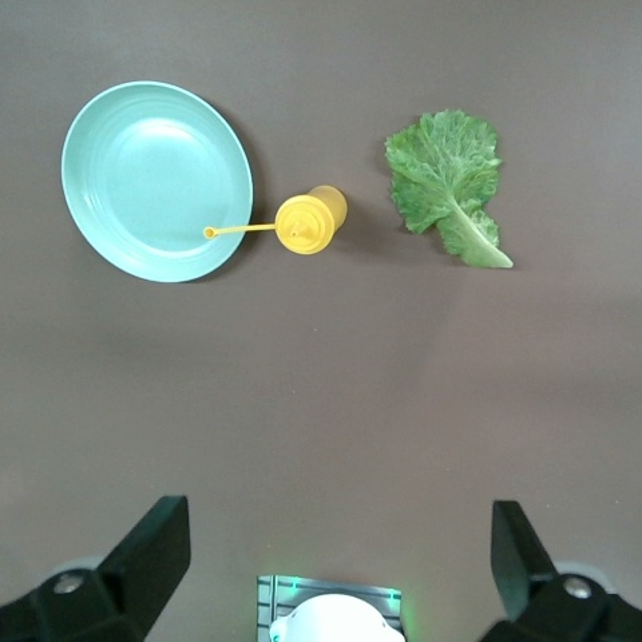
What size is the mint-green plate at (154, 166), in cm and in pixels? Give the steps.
True size ≈ 19.7 cm
Edge pixels: (157, 83), (157, 280)
Size in pixels = 280 - 83 = 197 px
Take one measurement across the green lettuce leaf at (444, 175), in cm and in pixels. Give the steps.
True size ≈ 14.1 cm
Edge pixels: (437, 113), (455, 255)
Size in pixels = sqrt((455 - 437)^2 + (255 - 113)^2) = 143 px
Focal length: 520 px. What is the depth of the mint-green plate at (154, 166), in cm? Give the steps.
Depth = focal length * true size / size in pixels = 520 * 19.7 / 197 = 52.0 cm
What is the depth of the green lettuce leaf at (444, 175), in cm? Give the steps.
Depth = focal length * true size / size in pixels = 520 * 14.1 / 143 = 51.3 cm
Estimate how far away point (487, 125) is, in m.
0.508
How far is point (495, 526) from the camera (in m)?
0.142
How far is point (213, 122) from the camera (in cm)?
50.8
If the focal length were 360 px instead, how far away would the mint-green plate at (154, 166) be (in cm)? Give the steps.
Depth = focal length * true size / size in pixels = 360 * 19.7 / 197 = 36.0 cm
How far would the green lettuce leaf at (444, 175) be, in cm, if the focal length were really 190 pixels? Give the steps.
Depth = focal length * true size / size in pixels = 190 * 14.1 / 143 = 18.7 cm
